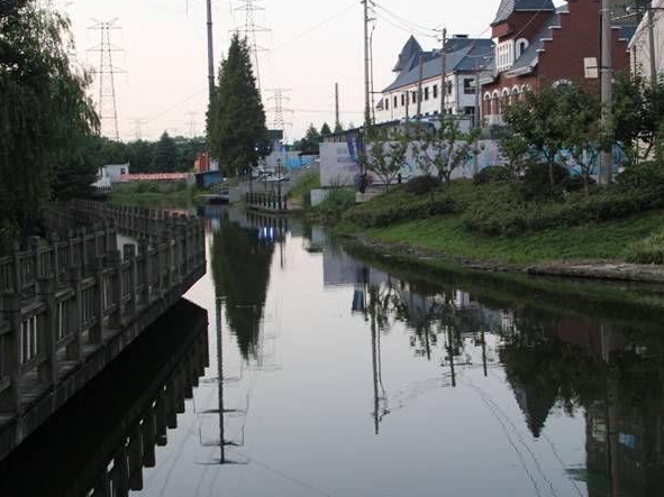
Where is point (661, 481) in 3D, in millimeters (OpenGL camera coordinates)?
(2562, -1821, -7635)

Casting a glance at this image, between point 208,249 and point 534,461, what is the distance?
25.7 m

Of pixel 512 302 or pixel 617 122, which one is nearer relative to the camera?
pixel 512 302

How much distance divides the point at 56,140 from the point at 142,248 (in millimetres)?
8326

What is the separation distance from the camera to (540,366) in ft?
40.2

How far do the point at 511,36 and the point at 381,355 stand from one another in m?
45.1

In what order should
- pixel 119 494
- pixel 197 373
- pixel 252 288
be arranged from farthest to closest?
pixel 252 288 → pixel 197 373 → pixel 119 494

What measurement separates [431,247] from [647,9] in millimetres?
13591

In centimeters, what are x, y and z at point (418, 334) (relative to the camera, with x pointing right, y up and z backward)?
(134, -133, -1528)

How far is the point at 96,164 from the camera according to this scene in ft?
190

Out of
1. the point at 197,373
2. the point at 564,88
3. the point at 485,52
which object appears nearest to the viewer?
the point at 197,373

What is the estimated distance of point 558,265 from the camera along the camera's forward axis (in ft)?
72.1

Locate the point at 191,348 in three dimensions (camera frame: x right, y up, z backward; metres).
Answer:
(-2.07, -1.48, -14.87)

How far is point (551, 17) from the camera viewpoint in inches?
2192

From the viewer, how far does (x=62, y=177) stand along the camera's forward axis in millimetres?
47381

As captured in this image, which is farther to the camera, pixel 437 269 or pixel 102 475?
pixel 437 269

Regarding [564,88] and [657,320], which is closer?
[657,320]

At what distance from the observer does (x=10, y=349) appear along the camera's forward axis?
310 inches

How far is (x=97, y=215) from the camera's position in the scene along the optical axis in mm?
31402

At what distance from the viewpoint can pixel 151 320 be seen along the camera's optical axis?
14.3 m

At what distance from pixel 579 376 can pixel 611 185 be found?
48.6 feet

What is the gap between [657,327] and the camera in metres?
14.6

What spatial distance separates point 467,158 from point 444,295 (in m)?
19.3
